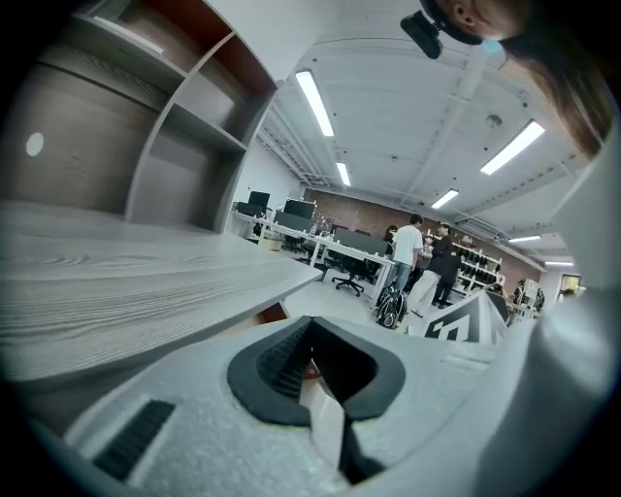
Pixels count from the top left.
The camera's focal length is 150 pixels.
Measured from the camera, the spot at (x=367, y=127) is 6.9 feet away.
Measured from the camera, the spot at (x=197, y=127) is 0.9 feet away.
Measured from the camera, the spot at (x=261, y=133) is 9.4 feet away.
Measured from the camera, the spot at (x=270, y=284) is 0.6 feet away.
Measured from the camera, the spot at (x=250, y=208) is 10.0 feet away.
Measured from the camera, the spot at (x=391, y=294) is 5.7 feet away.
